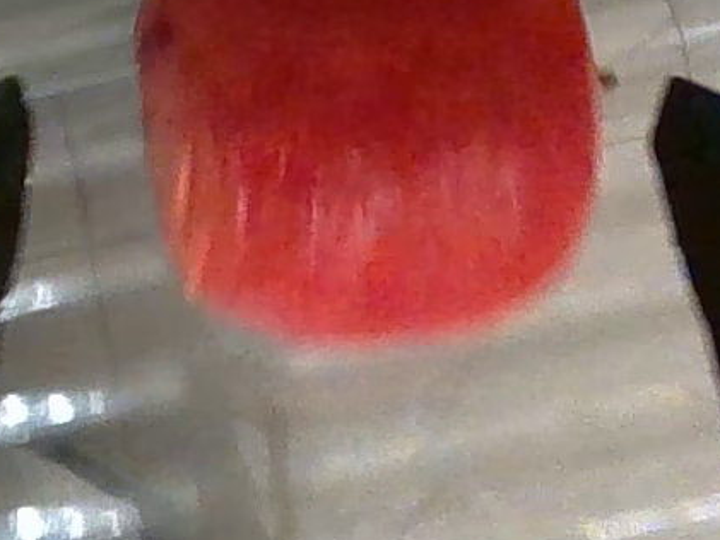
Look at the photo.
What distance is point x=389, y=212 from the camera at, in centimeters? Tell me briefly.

Looking through the camera, point x=389, y=212 is about 14.3 cm away.

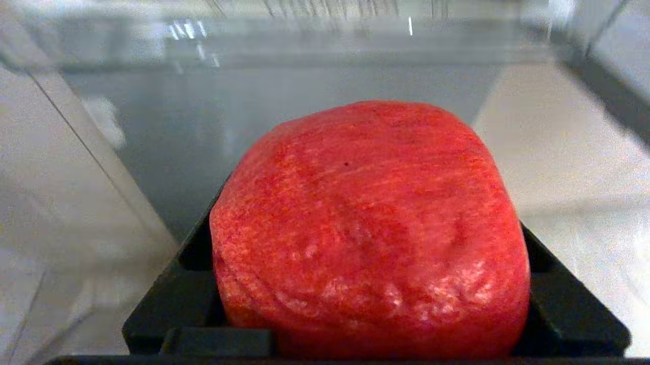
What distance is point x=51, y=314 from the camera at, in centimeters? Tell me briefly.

Looking through the camera, point x=51, y=314 is about 92.4 cm away.

